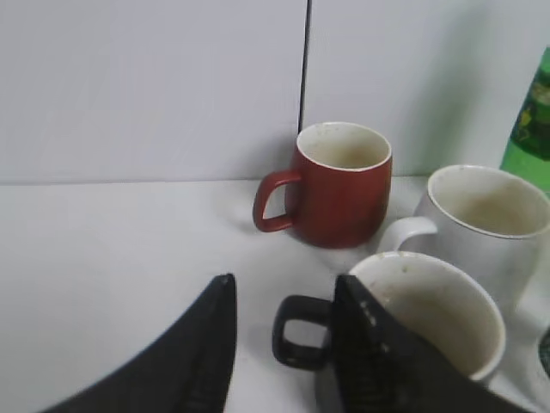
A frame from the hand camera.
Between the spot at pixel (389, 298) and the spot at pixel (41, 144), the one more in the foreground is the spot at pixel (389, 298).
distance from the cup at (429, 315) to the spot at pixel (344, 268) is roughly 10.2 cm
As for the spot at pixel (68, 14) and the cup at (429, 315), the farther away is the spot at pixel (68, 14).
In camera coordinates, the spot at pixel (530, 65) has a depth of 40.6 cm.
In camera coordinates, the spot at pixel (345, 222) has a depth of 33.9 cm.
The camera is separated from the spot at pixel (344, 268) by 34.8 cm.
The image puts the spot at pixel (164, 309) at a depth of 30.8 cm.
